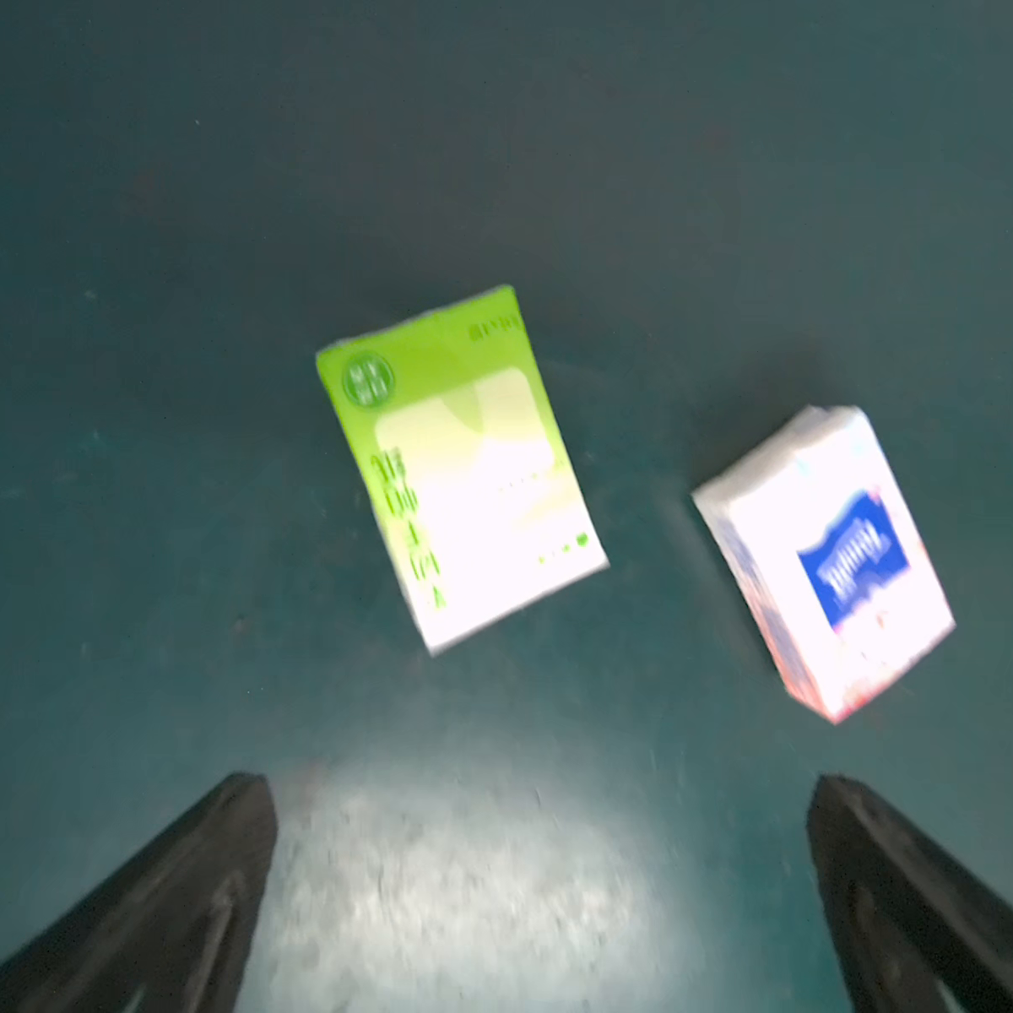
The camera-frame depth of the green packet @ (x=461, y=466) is 140 millimeters.
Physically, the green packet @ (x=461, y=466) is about 72 millimeters in length.
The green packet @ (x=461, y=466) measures 50 millimeters across.
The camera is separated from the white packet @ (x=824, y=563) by 164 millimeters.
